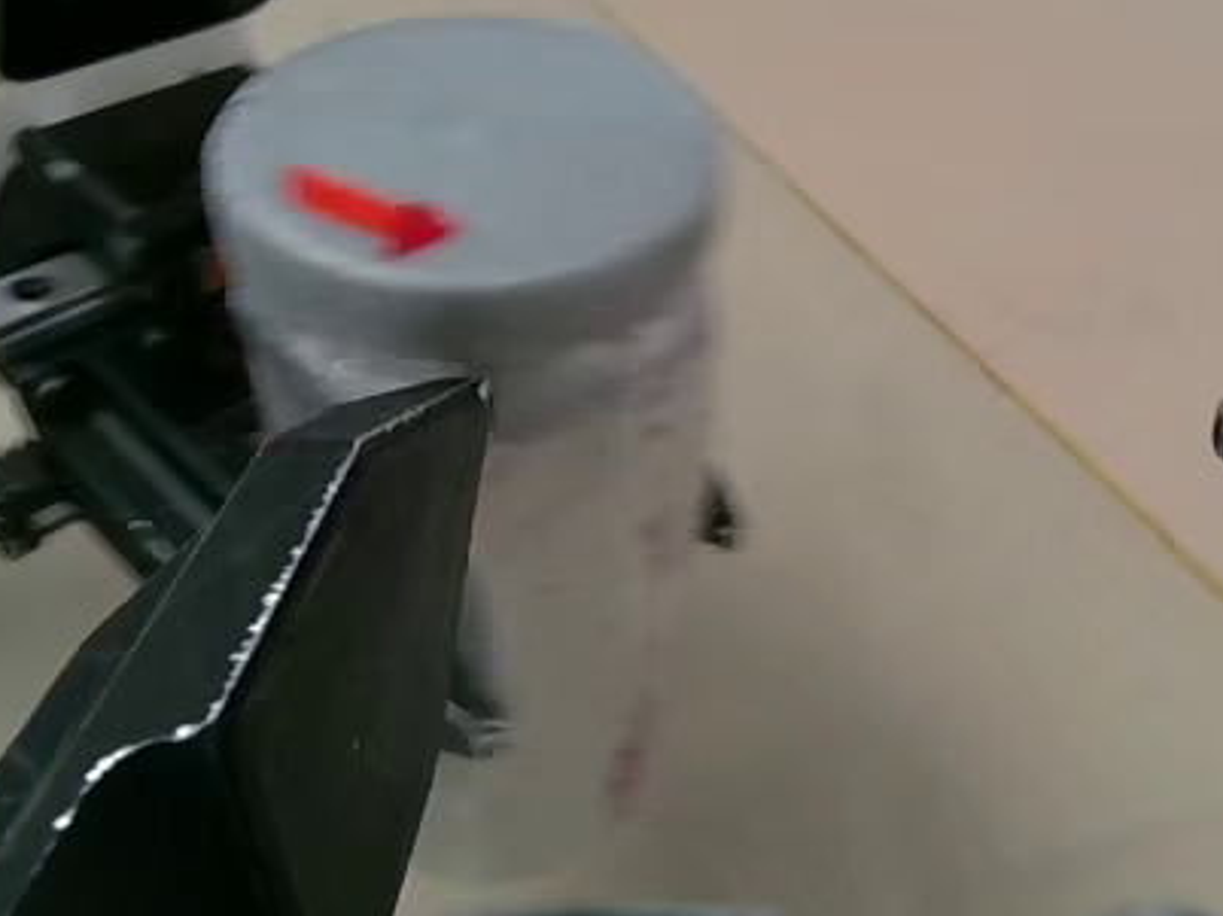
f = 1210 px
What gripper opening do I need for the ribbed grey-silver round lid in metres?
Looks like 0.050 metres.
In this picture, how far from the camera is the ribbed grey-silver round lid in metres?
It's about 0.126 metres away.
